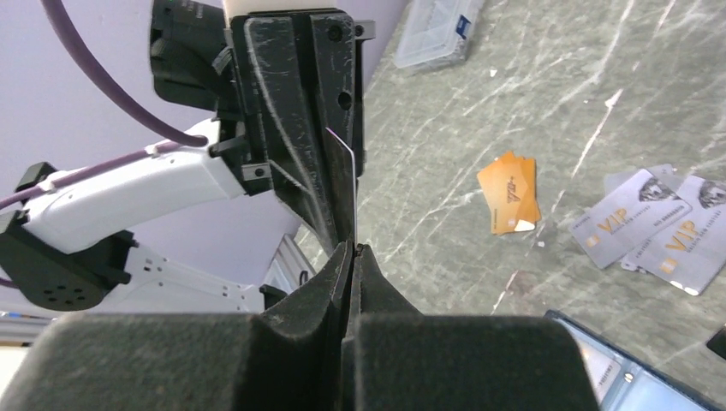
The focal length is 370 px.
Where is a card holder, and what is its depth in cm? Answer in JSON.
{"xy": [641, 390], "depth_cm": 28.4}
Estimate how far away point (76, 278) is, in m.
0.34
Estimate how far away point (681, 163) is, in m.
0.32
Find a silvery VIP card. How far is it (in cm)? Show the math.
Position in the image: (641, 207)
Opposite edges: (610, 194), (645, 239)
Size in the image = √((645 - 610)² + (239 - 194)²) = 57 px
Real size ≈ 5.1 cm
Depth = focal length · real size / size in the image = 370 · 5.1 / 57 = 33.1 cm
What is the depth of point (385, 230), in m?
0.60
